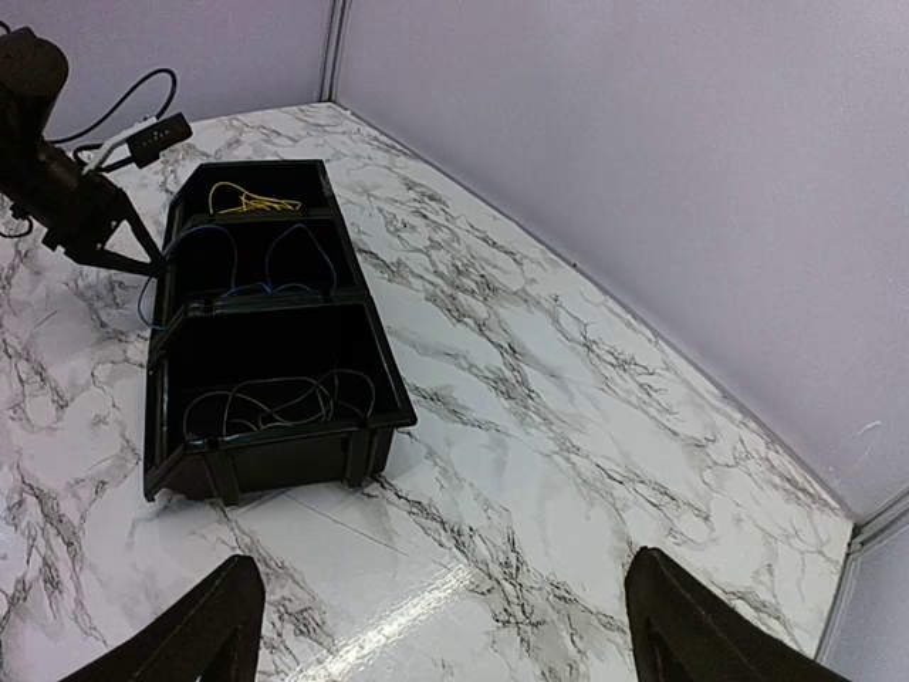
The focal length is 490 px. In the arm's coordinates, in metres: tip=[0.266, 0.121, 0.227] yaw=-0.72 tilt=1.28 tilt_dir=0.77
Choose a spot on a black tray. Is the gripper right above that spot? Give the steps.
Black tray: pixel (213, 348)
Going straight down, the gripper lands: below the image
Gap right in the image: about -0.132 m
Gap up in the image: about 0.208 m
Image right, in the arm's axes = (cos(yaw), sin(yaw)) = (cos(-0.72), sin(-0.72)) = (0.752, -0.659)
Image up, in the arm's axes = (-sin(yaw), cos(yaw)) = (0.659, 0.752)
Move = gap right * image right + gap up * image up = -0.132 * (0.752, -0.659) + 0.208 * (0.659, 0.752) = (0.038, 0.243) m
Goal = tip + move = (0.266, 0.121) + (0.038, 0.243) = (0.304, 0.364) m
Length of the move = sqrt(0.038^2 + 0.243^2) = 0.246 m
Lined up (within 0.02 m)? 0.246 >= 0.02, so no
